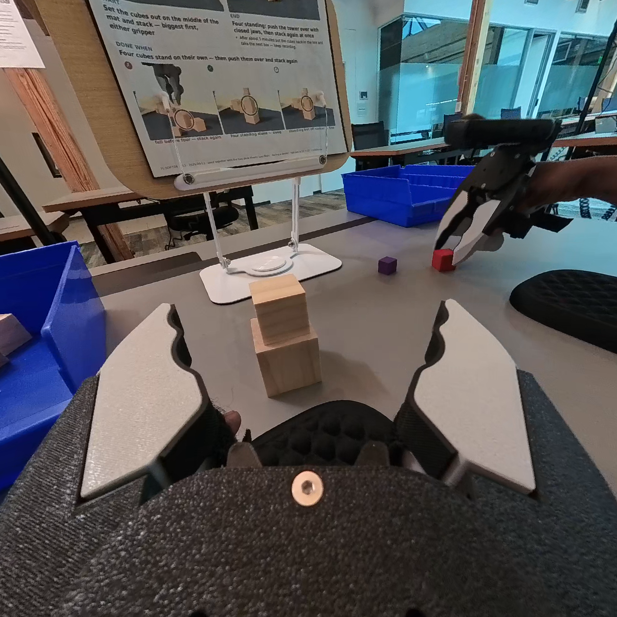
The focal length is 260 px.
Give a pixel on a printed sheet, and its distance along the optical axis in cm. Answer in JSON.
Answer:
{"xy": [216, 84], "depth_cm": 31.5}

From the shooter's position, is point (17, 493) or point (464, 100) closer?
point (17, 493)

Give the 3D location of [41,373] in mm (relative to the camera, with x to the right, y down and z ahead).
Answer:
(-288, 70, 279)

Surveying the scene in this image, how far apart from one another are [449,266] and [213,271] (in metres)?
0.393

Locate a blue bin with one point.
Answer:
[69,299]

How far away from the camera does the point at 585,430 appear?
0.571 feet

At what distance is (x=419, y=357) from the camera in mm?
246

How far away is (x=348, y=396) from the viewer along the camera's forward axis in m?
0.217

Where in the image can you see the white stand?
(270, 270)

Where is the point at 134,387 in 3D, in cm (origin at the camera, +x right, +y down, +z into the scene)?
(-5.1, 2.3, 7.6)

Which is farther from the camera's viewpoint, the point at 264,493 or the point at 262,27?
the point at 262,27

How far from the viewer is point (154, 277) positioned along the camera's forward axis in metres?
0.489

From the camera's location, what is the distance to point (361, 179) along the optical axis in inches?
26.24

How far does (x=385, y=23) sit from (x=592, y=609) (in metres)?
6.597

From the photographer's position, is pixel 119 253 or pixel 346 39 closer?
pixel 119 253

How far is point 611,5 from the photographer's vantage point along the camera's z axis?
4780 mm

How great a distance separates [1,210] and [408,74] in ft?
24.331

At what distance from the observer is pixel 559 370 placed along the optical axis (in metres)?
0.217

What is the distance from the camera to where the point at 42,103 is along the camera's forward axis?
178.6cm

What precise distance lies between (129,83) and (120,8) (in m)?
0.065
